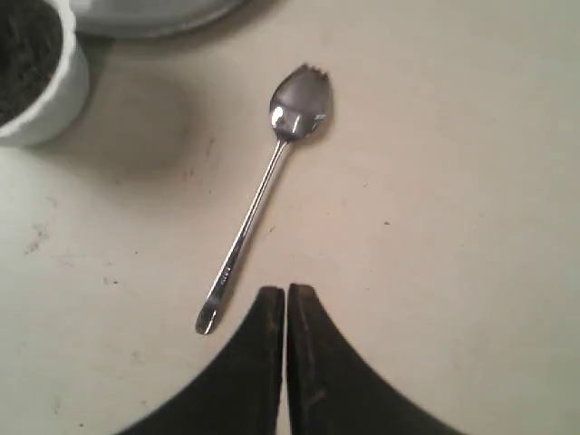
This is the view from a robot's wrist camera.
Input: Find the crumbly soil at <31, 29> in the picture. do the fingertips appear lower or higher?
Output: lower
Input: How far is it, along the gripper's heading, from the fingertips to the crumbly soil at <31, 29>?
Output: ~19.1 centimeters
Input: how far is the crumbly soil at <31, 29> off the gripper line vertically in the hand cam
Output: 7.2 centimeters up
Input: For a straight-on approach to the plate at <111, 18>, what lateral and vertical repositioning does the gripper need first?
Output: 12.6 centimeters to the left and 7.9 centimeters up
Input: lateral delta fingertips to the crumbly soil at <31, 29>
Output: 15.3 centimeters to the left
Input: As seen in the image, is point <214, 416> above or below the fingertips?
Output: below
